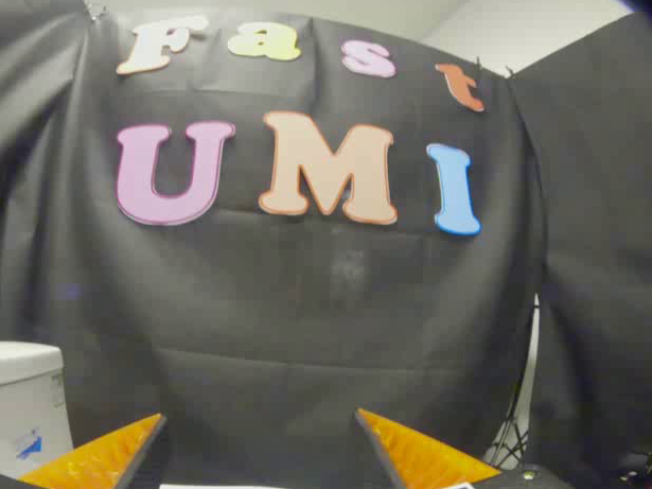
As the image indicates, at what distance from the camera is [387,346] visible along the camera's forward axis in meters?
0.83

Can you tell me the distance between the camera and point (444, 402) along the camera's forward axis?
82.2cm

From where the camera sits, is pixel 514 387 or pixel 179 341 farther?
pixel 514 387

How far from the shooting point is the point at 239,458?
0.68m

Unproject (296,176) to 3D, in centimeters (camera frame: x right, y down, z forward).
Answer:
(-7.3, -20.7, 90.7)

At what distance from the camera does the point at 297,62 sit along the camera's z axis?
1077 mm

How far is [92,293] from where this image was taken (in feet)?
2.37

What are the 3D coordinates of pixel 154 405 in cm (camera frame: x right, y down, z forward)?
(-40.4, 44.1, 67.6)

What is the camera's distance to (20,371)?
0.32m

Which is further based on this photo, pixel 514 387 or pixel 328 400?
pixel 514 387

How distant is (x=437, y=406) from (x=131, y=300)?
0.86m

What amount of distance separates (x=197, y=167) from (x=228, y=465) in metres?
0.90

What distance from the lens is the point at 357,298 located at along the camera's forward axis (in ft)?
2.80

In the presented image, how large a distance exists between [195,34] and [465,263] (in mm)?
1326

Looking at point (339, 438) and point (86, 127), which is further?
point (86, 127)

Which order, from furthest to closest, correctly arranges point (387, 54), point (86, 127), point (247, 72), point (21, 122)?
point (387, 54) → point (247, 72) → point (86, 127) → point (21, 122)

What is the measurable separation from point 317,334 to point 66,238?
2.360 feet

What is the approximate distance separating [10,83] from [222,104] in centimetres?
67.3

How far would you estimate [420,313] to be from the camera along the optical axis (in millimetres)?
875

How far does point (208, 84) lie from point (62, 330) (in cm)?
94.4

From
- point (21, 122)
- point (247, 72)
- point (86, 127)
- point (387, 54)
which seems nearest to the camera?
point (21, 122)

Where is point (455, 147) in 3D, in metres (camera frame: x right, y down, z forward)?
(0.444, -0.379, 1.084)

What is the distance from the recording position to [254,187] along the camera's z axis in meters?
0.89
